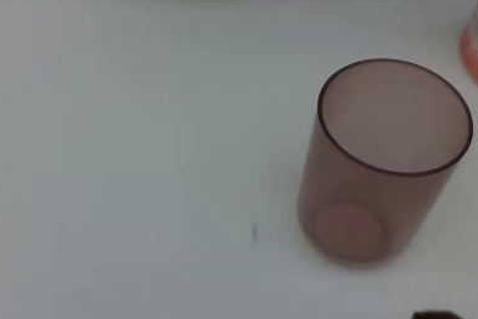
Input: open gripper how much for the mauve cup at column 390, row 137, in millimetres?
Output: Maybe 62mm.
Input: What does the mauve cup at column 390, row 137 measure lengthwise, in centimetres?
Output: It comes to about 10.4cm.
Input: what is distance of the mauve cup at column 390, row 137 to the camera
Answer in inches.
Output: It's about 14.8in away.
